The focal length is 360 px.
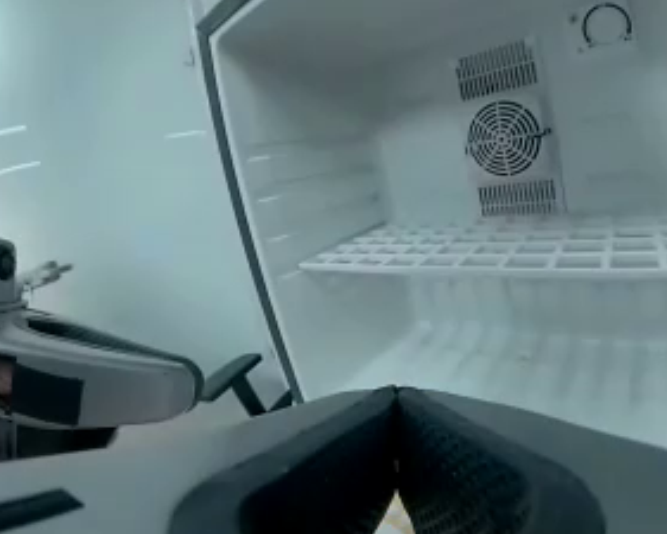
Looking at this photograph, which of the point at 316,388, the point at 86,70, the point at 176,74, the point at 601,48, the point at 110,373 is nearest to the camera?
the point at 110,373

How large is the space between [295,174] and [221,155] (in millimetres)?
76

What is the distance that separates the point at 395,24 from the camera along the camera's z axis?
0.988ft

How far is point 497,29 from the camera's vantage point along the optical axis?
11.59 inches

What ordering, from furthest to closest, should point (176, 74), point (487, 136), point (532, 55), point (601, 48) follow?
point (176, 74) → point (487, 136) → point (532, 55) → point (601, 48)

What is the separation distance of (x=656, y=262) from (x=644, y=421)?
16.9 cm

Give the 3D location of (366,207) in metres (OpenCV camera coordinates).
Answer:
(0.041, -0.074, 0.444)

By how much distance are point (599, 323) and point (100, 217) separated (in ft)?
4.942

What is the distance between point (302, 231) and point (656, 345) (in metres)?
0.399

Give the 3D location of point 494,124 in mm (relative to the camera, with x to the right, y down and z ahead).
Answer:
(167, -149, 331)

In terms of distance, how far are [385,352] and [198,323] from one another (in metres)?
1.256

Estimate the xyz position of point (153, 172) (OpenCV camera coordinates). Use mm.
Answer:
(-737, -364, 1383)

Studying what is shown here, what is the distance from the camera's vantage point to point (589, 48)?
0.793 feet

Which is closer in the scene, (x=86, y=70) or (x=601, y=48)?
(x=601, y=48)

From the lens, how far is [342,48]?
1.138 feet

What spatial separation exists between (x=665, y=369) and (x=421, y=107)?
393 mm

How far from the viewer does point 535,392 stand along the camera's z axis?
0.320 meters

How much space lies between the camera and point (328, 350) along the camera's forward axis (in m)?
0.407

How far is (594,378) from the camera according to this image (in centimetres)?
29.9

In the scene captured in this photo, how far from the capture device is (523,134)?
12.39 inches

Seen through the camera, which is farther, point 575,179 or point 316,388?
point 316,388

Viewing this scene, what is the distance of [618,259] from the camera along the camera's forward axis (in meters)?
0.179

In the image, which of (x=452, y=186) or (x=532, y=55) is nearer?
(x=532, y=55)
